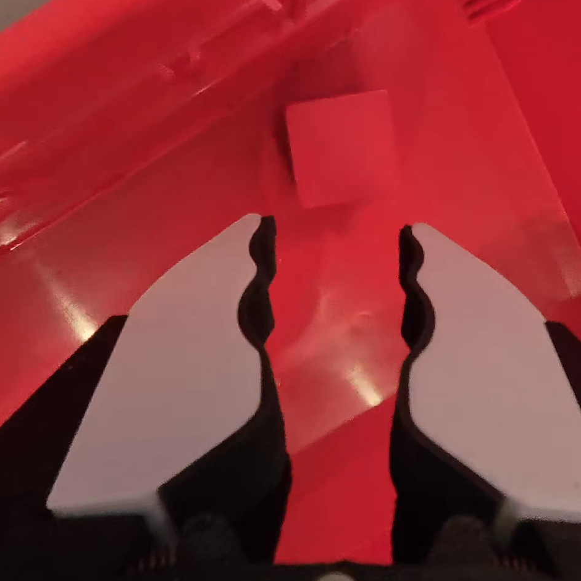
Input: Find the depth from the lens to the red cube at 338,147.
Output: The z-distance from the camera to the red cube at 338,147 is 5.4 inches.
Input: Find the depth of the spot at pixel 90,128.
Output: The z-distance from the camera to the spot at pixel 90,128 is 4.0 inches.
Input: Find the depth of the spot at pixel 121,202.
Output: The z-distance from the camera to the spot at pixel 121,202 is 6.8 inches.
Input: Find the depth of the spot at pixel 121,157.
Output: The z-distance from the camera to the spot at pixel 121,157 is 5.5 inches.
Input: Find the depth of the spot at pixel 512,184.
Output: The z-distance from the camera to the spot at pixel 512,184 is 6.8 inches.
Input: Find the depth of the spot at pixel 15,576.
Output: The z-distance from the camera to the spot at pixel 15,576 is 2.3 inches.
